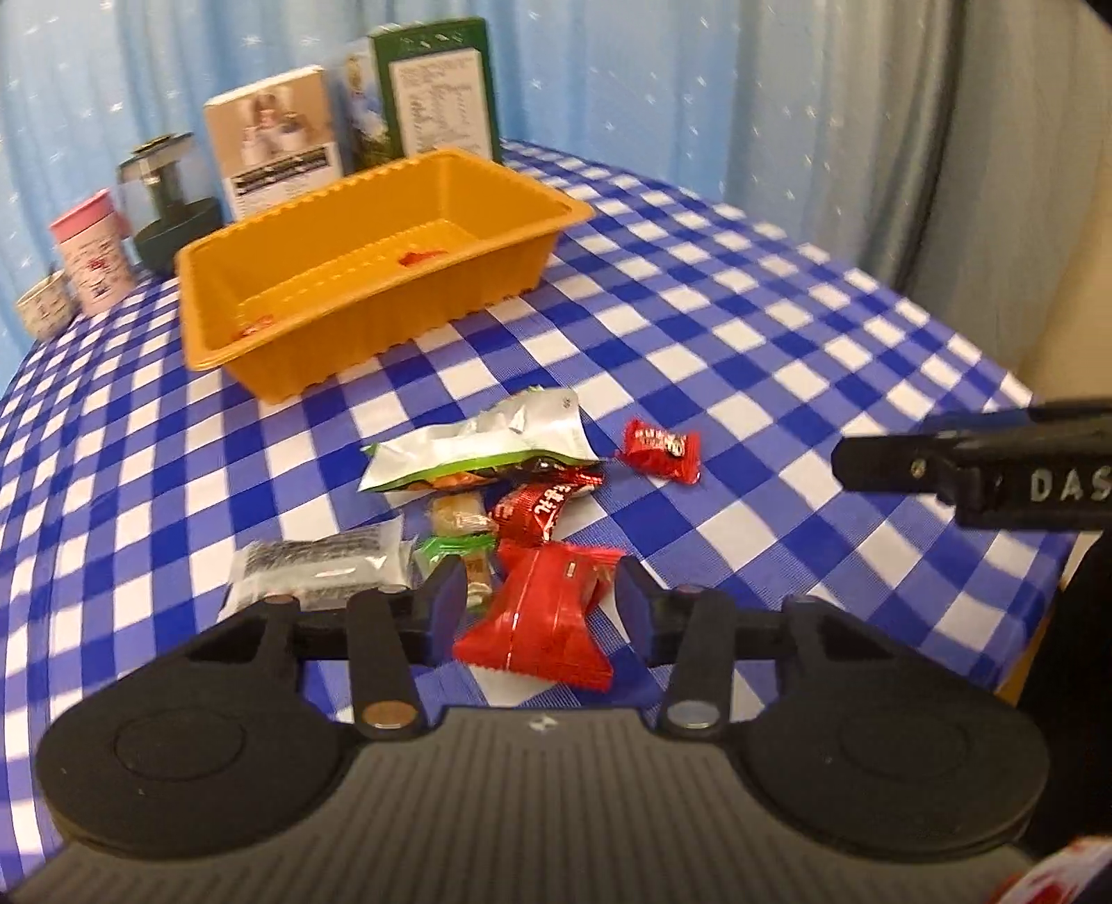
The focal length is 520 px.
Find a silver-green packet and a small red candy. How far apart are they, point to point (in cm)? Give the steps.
Silver-green packet: at (480, 442), depth ≈ 23.4 cm
Small red candy: at (661, 449), depth ≈ 23.1 cm
Offset across the image ≈ 8.2 cm
Depth offset = 23.4 - 23.1 = 0.3 cm
Straight-line distance = sqrt(offset across the image^2 + depth offset^2) = sqrt(8.2^2 + 0.3^2) = 8.2 cm
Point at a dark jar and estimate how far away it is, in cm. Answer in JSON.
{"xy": [167, 195], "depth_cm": 44.4}
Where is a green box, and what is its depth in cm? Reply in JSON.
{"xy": [435, 91], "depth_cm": 42.2}
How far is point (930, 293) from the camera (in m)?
0.998
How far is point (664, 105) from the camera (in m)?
0.782
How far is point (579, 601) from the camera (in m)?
0.164
